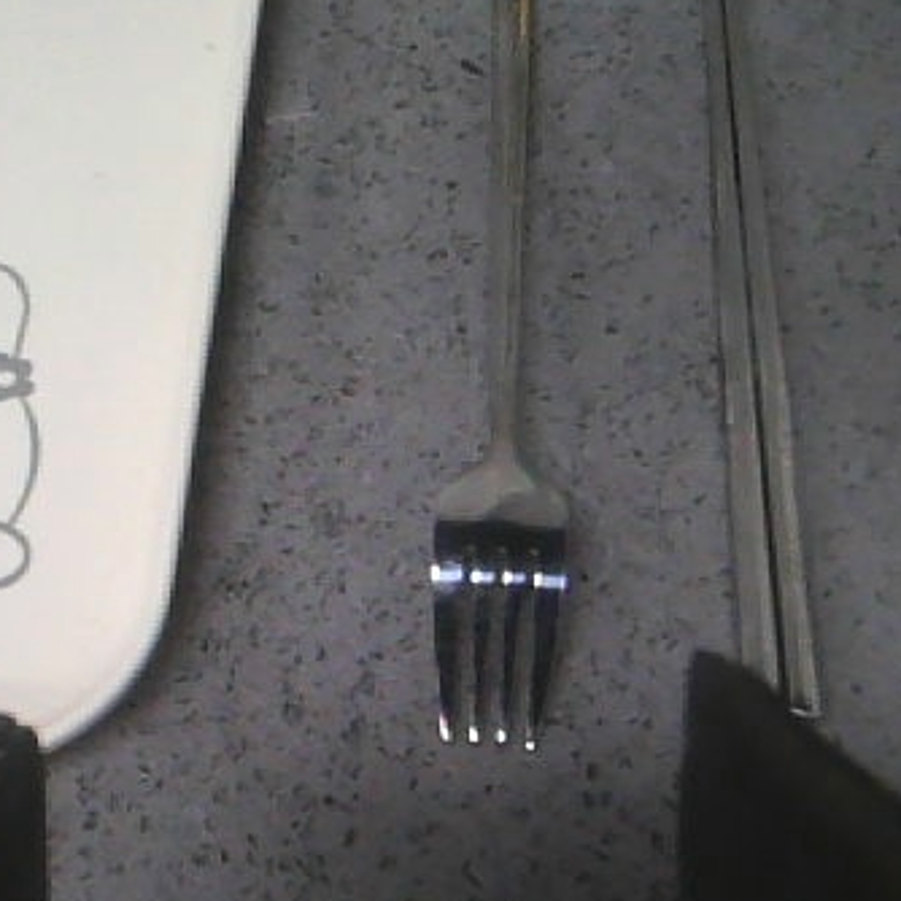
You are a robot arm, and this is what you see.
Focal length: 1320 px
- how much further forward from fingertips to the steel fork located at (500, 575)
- 119 millimetres
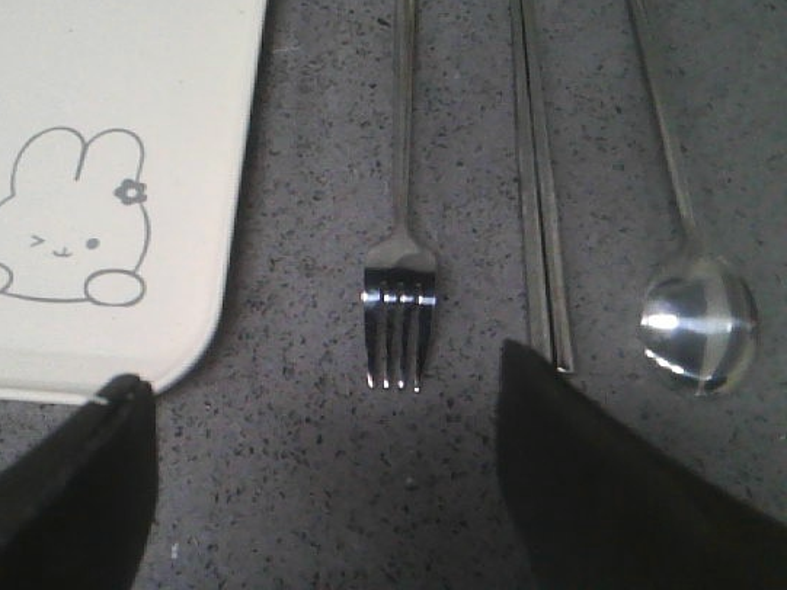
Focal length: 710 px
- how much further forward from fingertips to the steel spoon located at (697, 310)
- 116 millimetres
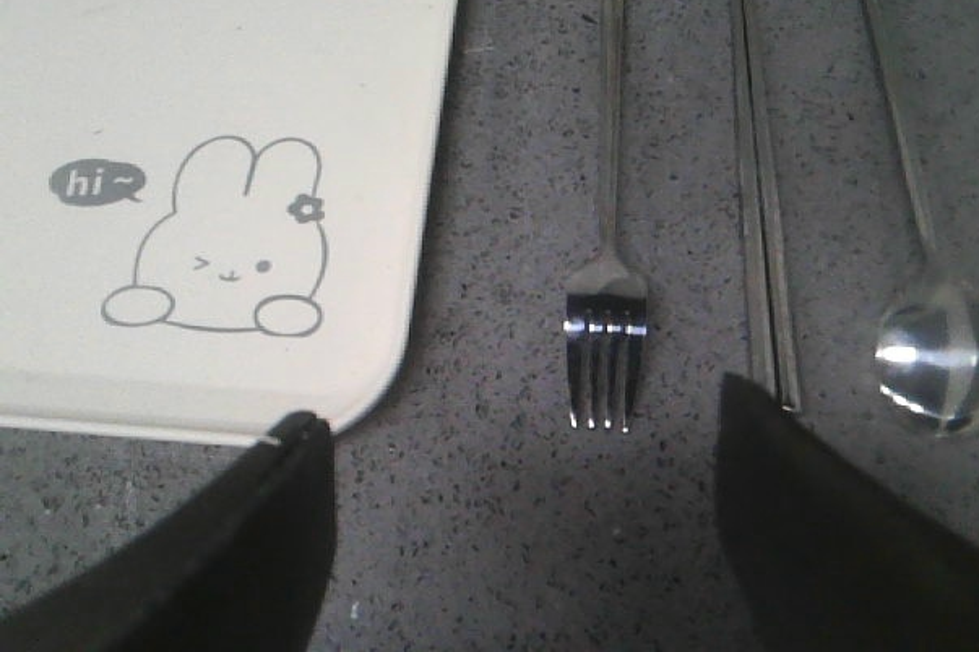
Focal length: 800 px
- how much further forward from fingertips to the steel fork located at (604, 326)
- 117 millimetres
